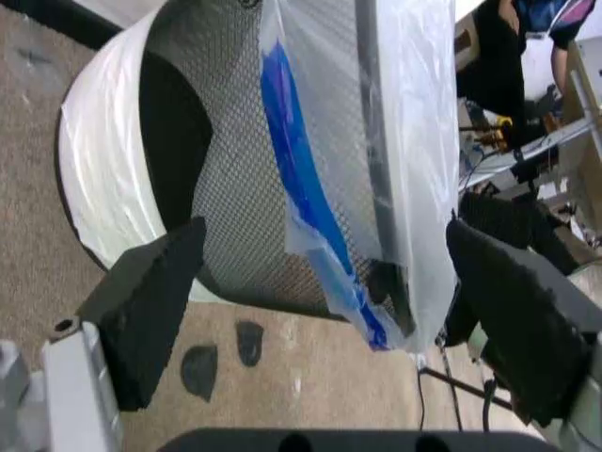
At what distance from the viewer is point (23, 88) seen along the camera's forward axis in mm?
401

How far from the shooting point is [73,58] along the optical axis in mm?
456

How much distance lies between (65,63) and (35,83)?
5.1 centimetres

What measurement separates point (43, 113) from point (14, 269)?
167mm

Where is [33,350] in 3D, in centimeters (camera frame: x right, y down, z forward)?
(-29.3, 10.2, 33.4)

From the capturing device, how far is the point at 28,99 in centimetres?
40.2

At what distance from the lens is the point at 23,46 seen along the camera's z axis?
41.2cm

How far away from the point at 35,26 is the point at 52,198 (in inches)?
7.67

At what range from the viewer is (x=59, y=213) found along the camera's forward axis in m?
0.395

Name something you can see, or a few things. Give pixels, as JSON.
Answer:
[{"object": "bin", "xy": [236, 208]}]

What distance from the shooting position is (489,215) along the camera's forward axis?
5.508 ft

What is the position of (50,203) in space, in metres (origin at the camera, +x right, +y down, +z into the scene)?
(-0.321, -0.023, 0.391)

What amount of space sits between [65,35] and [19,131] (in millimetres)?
144

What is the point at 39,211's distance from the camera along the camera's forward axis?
1.248ft

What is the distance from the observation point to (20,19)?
0.417m
